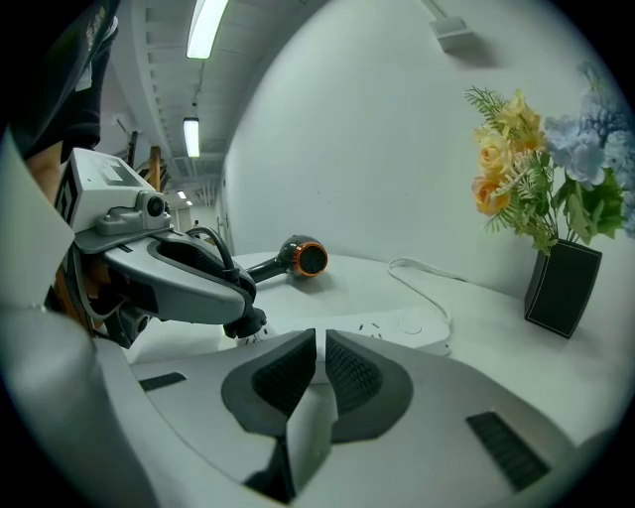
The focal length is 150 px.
- Depth of the spot at pixel column 400, row 321 from the viewer?
[1] 26.7 centimeters [2] 13.4 centimeters
- 2
- For this image, is the camera closer to the spot at pixel column 200, row 256 or not, when compared with the spot at pixel column 330, row 141?
[1] No [2] Yes
- 2
- How far away does the spot at pixel column 391, row 241 sit from the point where this was shot?
[1] 9.5 centimeters [2] 38.2 centimeters [3] 76.4 centimeters [4] 19.1 centimeters
- 2
- I'd like the distance from the camera to the spot at pixel column 343, row 176.
[1] 31.5 centimeters [2] 98.0 centimeters [3] 67.1 centimeters [4] 46.0 centimeters
- 4
- I'm trying to tell which is farther from the camera, the spot at pixel column 193, row 200 or the spot at pixel column 353, row 171.
[1] the spot at pixel column 353, row 171 [2] the spot at pixel column 193, row 200
- 2
- Report the point-to-point distance between the spot at pixel column 353, row 171 and the spot at pixel column 400, row 321.
[1] 44.0 centimeters [2] 25.4 centimeters [3] 14.6 centimeters
- 1
- If you measured straight from the spot at pixel column 330, row 141 to the spot at pixel column 193, row 200 with a ruler, what would you get?
[1] 537.3 centimeters [2] 261.9 centimeters
- 1
